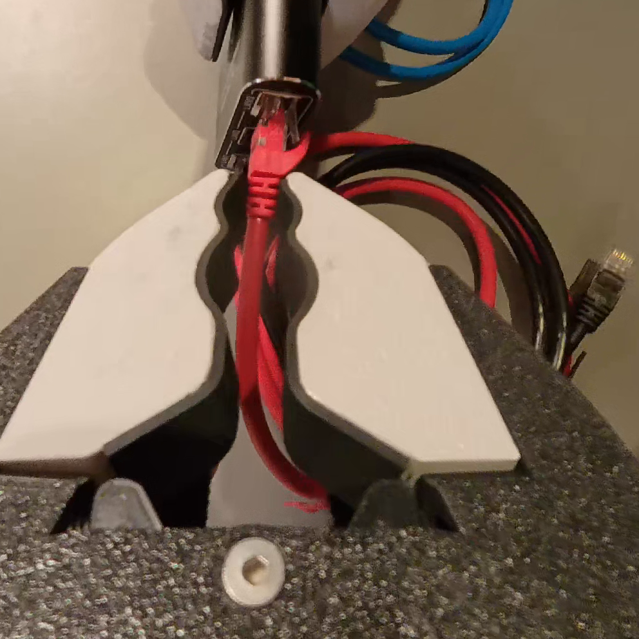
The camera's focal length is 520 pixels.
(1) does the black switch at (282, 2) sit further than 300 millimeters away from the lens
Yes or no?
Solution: no
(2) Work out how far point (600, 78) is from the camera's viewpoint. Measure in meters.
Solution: 0.256 meters
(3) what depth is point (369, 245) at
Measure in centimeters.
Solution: 10.1 centimeters
